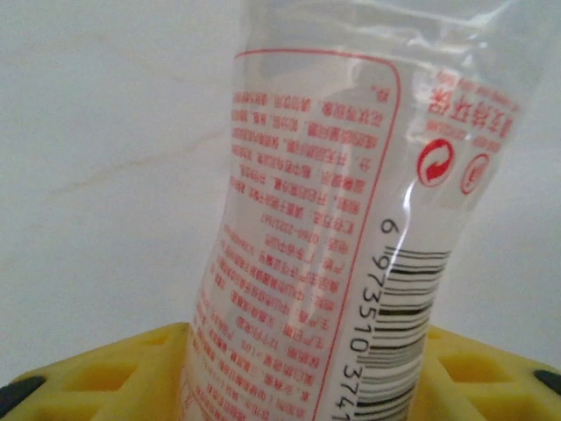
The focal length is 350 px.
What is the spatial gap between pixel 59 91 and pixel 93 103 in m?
0.026

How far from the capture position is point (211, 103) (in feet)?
0.711

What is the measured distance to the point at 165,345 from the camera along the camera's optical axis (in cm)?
7.6

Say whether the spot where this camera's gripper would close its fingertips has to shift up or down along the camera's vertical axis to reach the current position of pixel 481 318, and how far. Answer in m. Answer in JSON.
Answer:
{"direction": "down", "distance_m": 0.028}

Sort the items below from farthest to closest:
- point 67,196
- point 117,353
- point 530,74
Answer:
point 67,196, point 530,74, point 117,353

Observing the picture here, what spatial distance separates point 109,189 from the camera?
0.223 meters

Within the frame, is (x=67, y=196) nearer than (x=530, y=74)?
No

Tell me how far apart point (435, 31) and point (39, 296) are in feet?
0.982

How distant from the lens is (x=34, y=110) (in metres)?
0.230

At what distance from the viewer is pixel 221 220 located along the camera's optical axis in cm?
21.4

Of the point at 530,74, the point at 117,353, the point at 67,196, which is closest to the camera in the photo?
the point at 117,353

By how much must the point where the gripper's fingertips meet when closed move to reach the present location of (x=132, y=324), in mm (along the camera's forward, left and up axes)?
(126, 96, -38)

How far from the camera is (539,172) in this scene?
0.645 ft

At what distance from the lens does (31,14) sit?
23.1 cm

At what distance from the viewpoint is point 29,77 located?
0.230m

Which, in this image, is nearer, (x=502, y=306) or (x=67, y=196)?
(x=502, y=306)

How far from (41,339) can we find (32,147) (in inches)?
5.04

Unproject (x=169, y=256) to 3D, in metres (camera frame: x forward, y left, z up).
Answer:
(0.218, 0.070, -0.029)

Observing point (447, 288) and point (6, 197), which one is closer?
point (447, 288)

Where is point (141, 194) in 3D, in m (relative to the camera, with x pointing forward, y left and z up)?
(0.220, 0.089, 0.010)

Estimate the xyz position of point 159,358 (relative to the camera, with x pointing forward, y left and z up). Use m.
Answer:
(0.071, 0.025, -0.031)

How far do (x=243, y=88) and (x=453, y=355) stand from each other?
0.598ft

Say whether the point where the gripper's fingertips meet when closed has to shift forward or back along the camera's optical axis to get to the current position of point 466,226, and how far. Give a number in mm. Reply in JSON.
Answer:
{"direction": "forward", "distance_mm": 106}

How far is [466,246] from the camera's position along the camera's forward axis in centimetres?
20.0

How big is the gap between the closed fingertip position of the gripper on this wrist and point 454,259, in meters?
0.146

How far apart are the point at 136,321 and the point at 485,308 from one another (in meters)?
0.213

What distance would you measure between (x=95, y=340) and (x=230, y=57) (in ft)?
0.661
